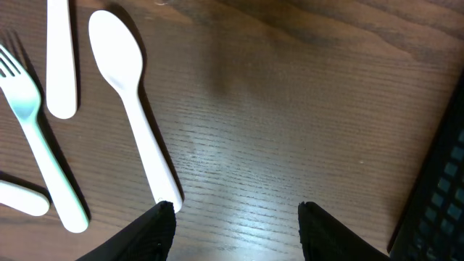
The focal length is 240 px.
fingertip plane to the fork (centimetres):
10.0
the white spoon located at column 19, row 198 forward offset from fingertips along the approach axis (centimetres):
8.2
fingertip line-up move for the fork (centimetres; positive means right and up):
(-16.1, 2.5)
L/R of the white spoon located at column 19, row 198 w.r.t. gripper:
left
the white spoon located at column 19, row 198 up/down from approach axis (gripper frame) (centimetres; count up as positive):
-6.7
